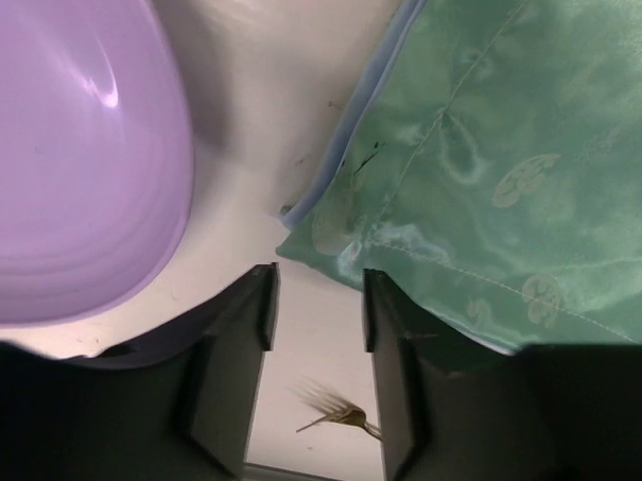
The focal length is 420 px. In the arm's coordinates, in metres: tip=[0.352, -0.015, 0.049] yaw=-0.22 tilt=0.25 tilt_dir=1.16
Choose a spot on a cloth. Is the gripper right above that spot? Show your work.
Cloth: pixel (525, 131)
Going straight down, the gripper lands at: (316, 222)
Error right in the image ≈ 0.079 m
Error up in the image ≈ 0.041 m
Image right, in the arm's axes = (cos(yaw), sin(yaw)) = (cos(-0.22), sin(-0.22)) = (0.976, -0.218)
Image up, in the arm's axes = (-sin(yaw), cos(yaw)) = (0.218, 0.976)
Move = error right * image right + error up * image up = 0.079 * (0.976, -0.218) + 0.041 * (0.218, 0.976) = (0.086, 0.023) m
Goal = tip + move = (0.352, -0.015) + (0.086, 0.023) = (0.438, 0.008) m
Length of the move = sqrt(0.086^2 + 0.023^2) = 0.089 m
Lined up (within 0.02 m)? 0.089 >= 0.02, so no
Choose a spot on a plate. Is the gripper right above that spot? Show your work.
Plate: pixel (80, 131)
Going straight down, the gripper lands at: (316, 222)
Error right in the image ≈ -0.085 m
Error up in the image ≈ 0.041 m
Image right, in the arm's axes = (cos(yaw), sin(yaw)) = (cos(-0.22), sin(-0.22)) = (0.976, -0.218)
Image up, in the arm's axes = (-sin(yaw), cos(yaw)) = (0.218, 0.976)
Move = error right * image right + error up * image up = -0.085 * (0.976, -0.218) + 0.041 * (0.218, 0.976) = (-0.074, 0.059) m
Goal = tip + move = (0.352, -0.015) + (-0.074, 0.059) = (0.278, 0.044) m
Length of the move = sqrt((-0.074)^2 + 0.059^2) = 0.095 m
Lined up (within 0.02 m)? 0.095 >= 0.02, so no
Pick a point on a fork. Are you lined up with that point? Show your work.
Fork: pixel (334, 412)
Going straight down, the gripper lands at: (316, 222)
Error right in the image ≈ 0.010 m
Error up in the image ≈ -0.168 m
Image right, in the arm's axes = (cos(yaw), sin(yaw)) = (cos(-0.22), sin(-0.22)) = (0.976, -0.218)
Image up, in the arm's axes = (-sin(yaw), cos(yaw)) = (0.218, 0.976)
Move = error right * image right + error up * image up = 0.010 * (0.976, -0.218) + (-0.168) * (0.218, 0.976) = (-0.027, -0.166) m
Goal = tip + move = (0.352, -0.015) + (-0.027, -0.166) = (0.325, -0.181) m
Length of the move = sqrt((-0.027)^2 + (-0.166)^2) = 0.168 m
Lined up (within 0.02 m)? 0.168 >= 0.02, so no
